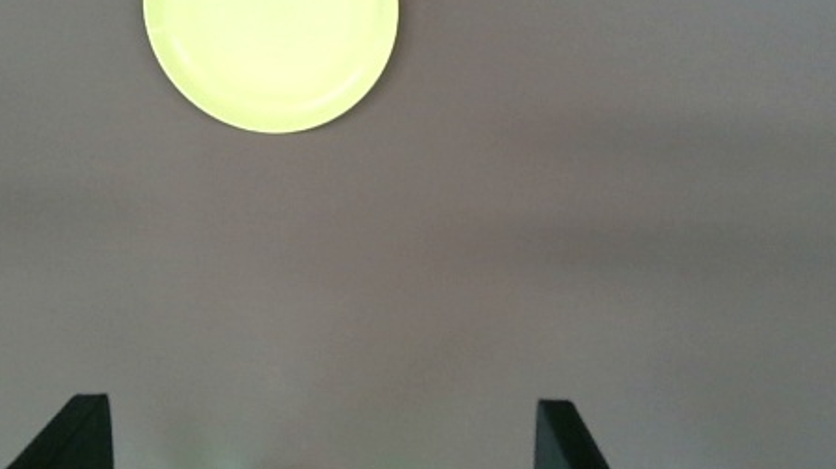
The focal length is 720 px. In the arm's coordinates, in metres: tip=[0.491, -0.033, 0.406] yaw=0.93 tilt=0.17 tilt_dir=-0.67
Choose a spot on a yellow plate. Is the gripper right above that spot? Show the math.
Yellow plate: pixel (269, 6)
Where the gripper would land: (361, 85)
Error right in the image ≈ -0.068 m
Error up in the image ≈ 0.059 m
Image right, in the arm's axes = (cos(yaw), sin(yaw)) = (cos(0.93), sin(0.93)) = (0.598, 0.802)
Image up, in the arm's axes = (-sin(yaw), cos(yaw)) = (-0.802, 0.598)
Move = error right × image right + error up × image up = -0.068 × (0.598, 0.802) + 0.059 × (-0.802, 0.598) = (-0.088, -0.019) m
Goal = tip + move = (0.491, -0.033) + (-0.088, -0.019) = (0.403, -0.052) m
Distance to move = √((-0.088)² + (-0.019)²) = 0.090 m
Lined up (within 0.02 m)? 0.090 ≥ 0.02, so no
